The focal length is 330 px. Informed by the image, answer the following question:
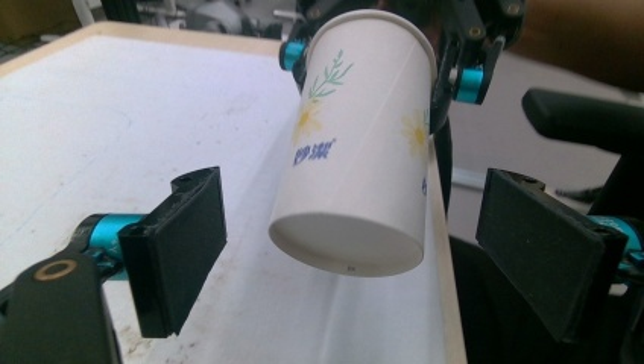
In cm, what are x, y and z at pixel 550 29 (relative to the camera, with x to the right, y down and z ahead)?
(18.4, -12.1, 26.2)

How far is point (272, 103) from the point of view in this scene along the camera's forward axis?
1.277ft

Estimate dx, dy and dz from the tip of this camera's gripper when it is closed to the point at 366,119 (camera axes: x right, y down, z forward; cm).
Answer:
(0.5, -2.8, 0.3)

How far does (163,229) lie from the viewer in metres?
0.068

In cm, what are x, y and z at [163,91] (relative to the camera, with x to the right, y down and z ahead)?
(-18.9, -10.6, 39.3)

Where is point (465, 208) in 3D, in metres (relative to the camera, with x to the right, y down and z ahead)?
(0.470, 0.093, 1.067)

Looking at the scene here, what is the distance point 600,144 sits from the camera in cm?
32.3

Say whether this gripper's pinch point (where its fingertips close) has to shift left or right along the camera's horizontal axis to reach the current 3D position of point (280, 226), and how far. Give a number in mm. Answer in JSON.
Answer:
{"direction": "left", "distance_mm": 24}

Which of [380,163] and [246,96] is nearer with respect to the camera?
[380,163]

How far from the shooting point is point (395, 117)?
0.118 m

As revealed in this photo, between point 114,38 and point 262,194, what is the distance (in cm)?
42.6

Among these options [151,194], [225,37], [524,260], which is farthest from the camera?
[225,37]

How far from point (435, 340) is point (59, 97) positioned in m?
0.445

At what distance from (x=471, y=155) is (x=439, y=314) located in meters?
1.205

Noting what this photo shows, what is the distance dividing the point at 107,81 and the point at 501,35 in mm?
432

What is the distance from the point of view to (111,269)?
0.234 ft

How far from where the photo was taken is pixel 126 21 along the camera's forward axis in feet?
3.830

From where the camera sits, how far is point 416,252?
0.108 metres

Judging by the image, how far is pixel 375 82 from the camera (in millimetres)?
123

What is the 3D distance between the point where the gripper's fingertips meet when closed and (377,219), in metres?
0.015

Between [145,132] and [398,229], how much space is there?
31.0cm

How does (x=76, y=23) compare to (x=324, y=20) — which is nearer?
(x=324, y=20)

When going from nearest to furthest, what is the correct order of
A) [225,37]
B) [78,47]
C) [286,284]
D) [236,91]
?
[286,284], [236,91], [78,47], [225,37]

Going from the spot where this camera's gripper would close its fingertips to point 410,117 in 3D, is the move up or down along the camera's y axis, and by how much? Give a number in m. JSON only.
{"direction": "up", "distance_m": 0.030}

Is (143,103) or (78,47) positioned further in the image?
(78,47)

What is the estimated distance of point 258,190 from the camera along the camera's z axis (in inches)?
10.98

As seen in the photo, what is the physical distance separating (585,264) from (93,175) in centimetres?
32.8
